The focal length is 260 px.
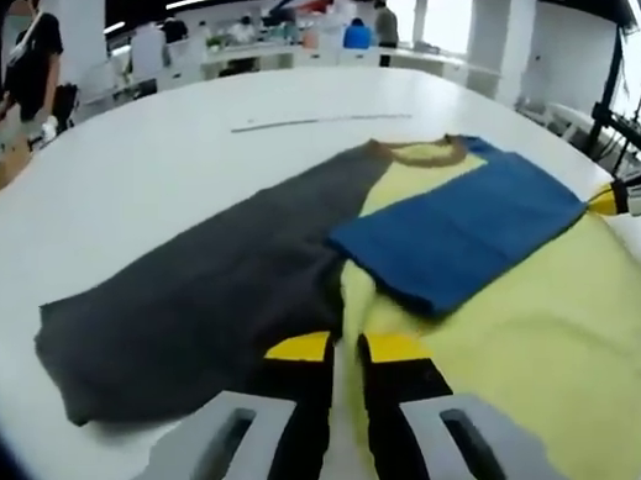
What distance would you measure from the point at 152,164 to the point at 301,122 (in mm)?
220

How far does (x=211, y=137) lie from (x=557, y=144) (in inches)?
26.66

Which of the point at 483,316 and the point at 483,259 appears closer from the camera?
the point at 483,316

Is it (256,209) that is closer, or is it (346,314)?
(346,314)

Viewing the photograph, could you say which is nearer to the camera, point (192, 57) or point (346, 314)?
point (346, 314)

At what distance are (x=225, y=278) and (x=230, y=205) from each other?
0.079m

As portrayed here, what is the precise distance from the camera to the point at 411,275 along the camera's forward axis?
14.3cm

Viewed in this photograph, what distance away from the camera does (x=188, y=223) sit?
20.0cm

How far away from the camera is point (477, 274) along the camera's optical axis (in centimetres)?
14.4

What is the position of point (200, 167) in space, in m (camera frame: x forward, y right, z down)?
(0.267, -0.137, -0.080)

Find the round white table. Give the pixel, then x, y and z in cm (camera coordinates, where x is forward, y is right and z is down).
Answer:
(173, 153), at (30.3, -20.3, -11.3)

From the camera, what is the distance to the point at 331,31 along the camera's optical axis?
1.723m

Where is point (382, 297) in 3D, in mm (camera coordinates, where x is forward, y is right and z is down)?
(139, 33, 32)

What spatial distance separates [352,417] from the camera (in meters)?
0.097

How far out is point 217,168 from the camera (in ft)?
0.860

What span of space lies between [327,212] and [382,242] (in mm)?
52

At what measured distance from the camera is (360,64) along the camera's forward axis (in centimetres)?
194.3

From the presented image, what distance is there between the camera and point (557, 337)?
0.107 meters
